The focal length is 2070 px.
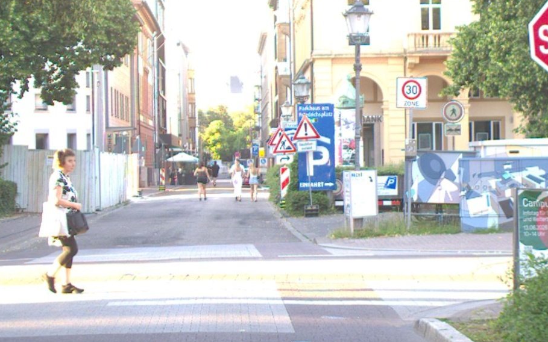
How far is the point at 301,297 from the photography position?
77.0 feet

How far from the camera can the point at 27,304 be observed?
22.9m

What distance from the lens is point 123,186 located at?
73437mm

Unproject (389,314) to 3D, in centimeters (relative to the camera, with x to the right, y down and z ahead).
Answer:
(120, 148, 2139)

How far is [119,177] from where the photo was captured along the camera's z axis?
7164 centimetres

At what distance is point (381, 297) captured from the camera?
2359 centimetres

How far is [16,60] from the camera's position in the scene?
5931 centimetres

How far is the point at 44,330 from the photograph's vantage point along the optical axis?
19.7 metres

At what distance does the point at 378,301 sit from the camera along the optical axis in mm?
23016

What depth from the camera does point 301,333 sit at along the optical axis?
1919 cm

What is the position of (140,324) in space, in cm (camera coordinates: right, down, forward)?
(-130, 148, 1999)

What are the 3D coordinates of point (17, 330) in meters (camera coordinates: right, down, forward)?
(-2.46, 1.53, 19.79)
